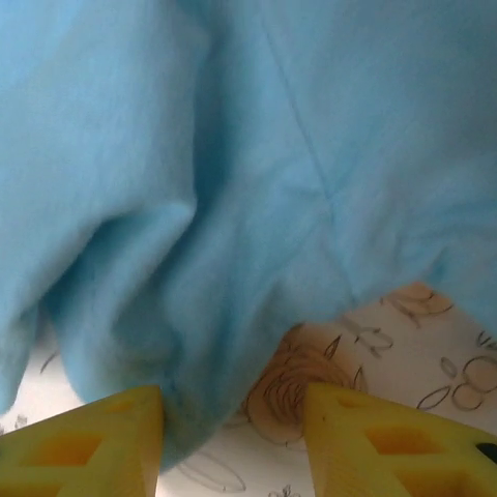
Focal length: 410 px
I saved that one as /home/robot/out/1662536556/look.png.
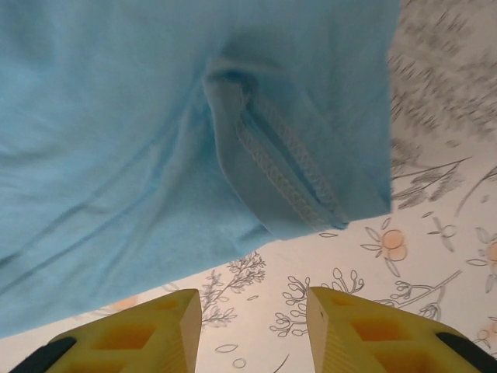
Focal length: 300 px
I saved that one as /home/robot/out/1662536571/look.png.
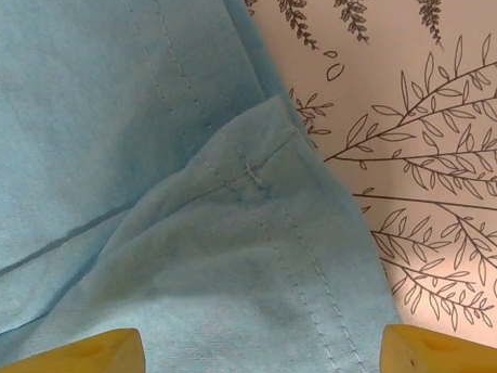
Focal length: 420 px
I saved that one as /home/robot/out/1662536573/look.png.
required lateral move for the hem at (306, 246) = Right
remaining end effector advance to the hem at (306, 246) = 21mm
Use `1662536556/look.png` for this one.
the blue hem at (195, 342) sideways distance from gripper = Left: 9mm
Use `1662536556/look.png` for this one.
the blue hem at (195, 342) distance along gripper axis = 7mm
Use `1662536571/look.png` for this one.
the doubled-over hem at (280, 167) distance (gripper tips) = 66mm
